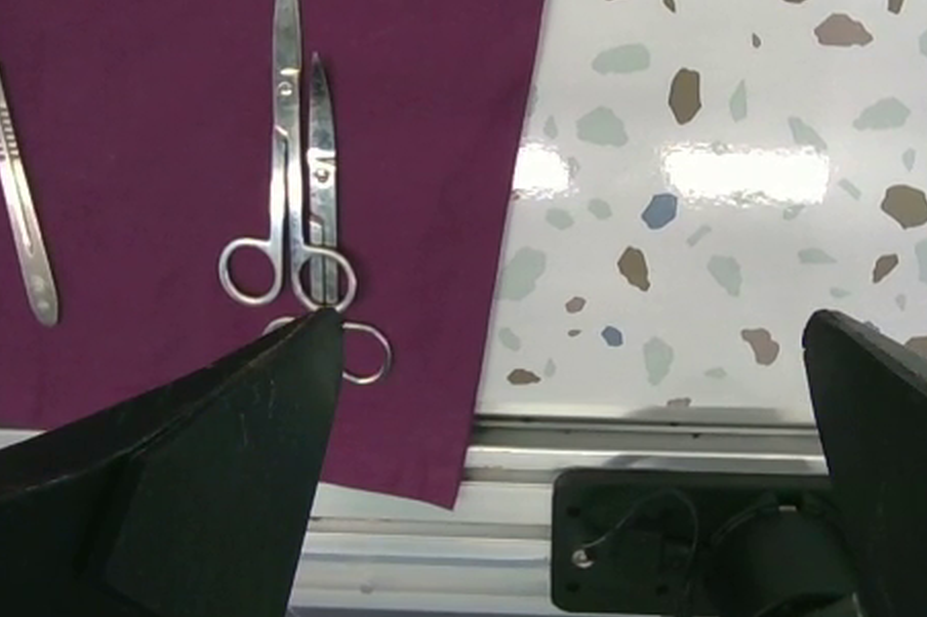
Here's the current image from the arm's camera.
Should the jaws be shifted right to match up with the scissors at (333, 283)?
no
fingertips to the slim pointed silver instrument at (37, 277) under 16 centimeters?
no
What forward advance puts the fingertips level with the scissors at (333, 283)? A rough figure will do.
11 centimeters
